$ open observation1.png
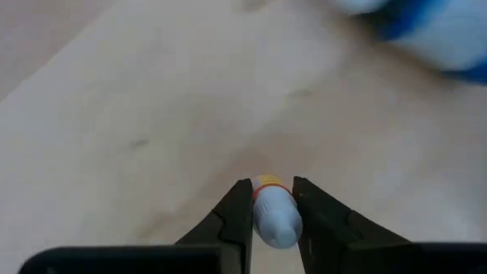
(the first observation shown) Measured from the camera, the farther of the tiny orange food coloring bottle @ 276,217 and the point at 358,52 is the point at 358,52.
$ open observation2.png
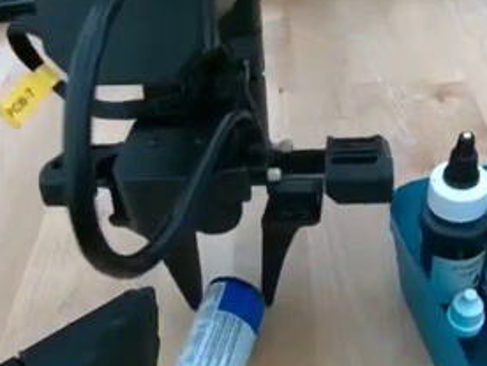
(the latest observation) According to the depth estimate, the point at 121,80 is 19 cm from the camera.
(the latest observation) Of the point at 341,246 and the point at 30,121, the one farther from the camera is the point at 30,121.
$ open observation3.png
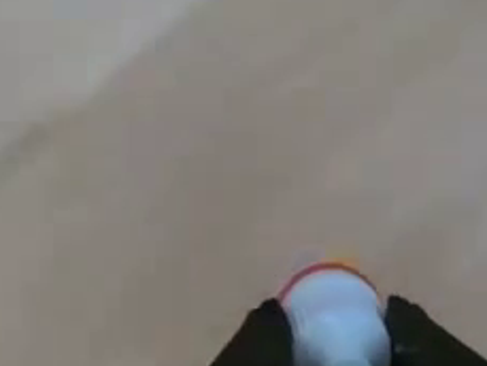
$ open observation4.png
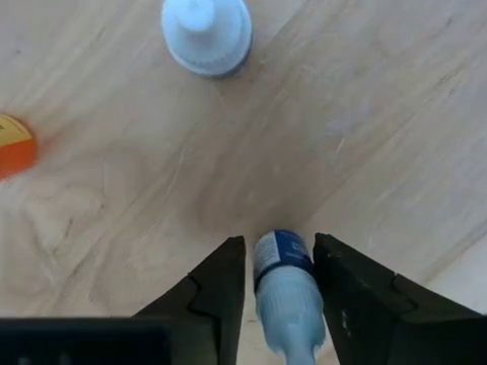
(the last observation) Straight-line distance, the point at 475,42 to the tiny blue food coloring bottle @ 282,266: 9 cm.
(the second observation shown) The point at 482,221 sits 26 cm from the camera.
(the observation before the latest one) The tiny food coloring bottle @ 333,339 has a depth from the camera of 9 cm.
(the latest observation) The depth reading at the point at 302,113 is 10 cm.
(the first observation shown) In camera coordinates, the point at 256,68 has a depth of 13 cm.
